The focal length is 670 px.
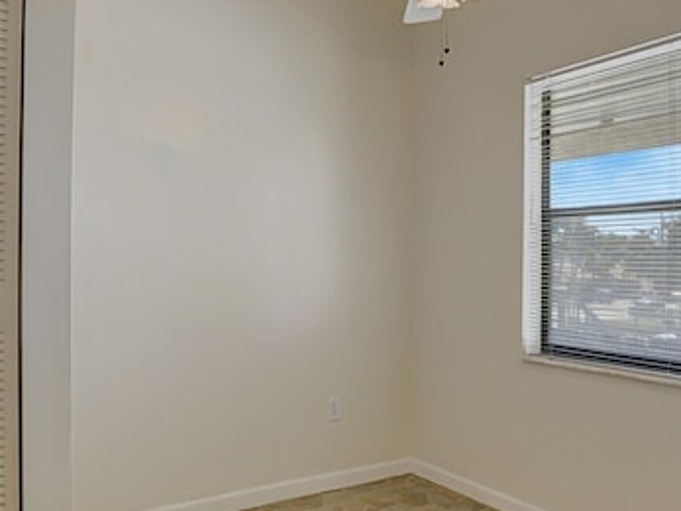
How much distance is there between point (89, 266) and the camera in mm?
2884

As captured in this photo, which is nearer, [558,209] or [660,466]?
[660,466]

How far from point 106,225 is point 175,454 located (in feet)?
3.61

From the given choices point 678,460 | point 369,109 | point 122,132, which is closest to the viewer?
point 678,460

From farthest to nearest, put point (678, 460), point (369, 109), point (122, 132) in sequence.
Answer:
point (369, 109)
point (122, 132)
point (678, 460)

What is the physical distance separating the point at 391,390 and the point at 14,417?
2.23 metres

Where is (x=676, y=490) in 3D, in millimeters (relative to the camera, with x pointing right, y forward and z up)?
(1274, 2476, -890)

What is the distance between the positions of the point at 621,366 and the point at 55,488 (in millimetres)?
2162

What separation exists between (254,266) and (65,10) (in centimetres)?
159

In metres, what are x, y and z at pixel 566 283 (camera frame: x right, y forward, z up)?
(1.03, 3.04, -0.13)

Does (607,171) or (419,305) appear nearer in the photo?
(607,171)

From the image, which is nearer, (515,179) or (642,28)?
(642,28)

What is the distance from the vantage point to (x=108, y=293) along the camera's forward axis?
2.93 m

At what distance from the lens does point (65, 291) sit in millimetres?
1967

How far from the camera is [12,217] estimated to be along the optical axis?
1.92 metres

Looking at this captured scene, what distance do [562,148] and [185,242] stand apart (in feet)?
5.84

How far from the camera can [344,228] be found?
360 cm

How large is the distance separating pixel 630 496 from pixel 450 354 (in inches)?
46.5

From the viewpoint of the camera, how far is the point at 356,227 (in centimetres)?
364

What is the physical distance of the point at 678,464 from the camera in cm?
247

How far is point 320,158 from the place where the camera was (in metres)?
3.52

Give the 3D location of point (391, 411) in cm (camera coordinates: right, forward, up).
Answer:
(29, 376, -89)

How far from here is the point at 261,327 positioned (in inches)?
132
